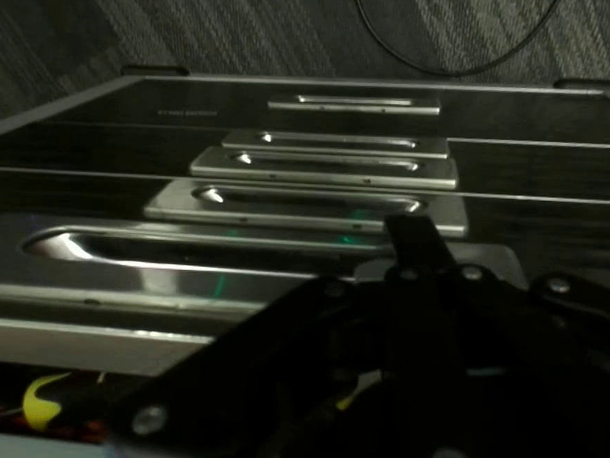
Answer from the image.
**Question:** Taking 80 millimetres as the threshold, is the spot at column 482, row 294 beyond it from the camera?
(A) Yes
(B) No
**Answer:** (A)

**Question:** What is the depth value of the spot at column 462, row 449?
(A) 147 millimetres
(B) 16 millimetres
(C) 33 millimetres
(D) 69 millimetres
**Answer:** (D)

**Question:** Which one is more distant from the lens: the spot at column 581, row 284 or the spot at column 421, row 239?
(A) the spot at column 421, row 239
(B) the spot at column 581, row 284
**Answer:** (A)

**Question:** Determine whether the spot at column 504, row 298 is located at a distance greater than 250 millimetres from the camera.
(A) Yes
(B) No
**Answer:** (B)

**Question:** Determine whether the spot at column 347, row 324 is positioned at a distance of less than 80 millimetres from the camera.
(A) No
(B) Yes
**Answer:** (A)

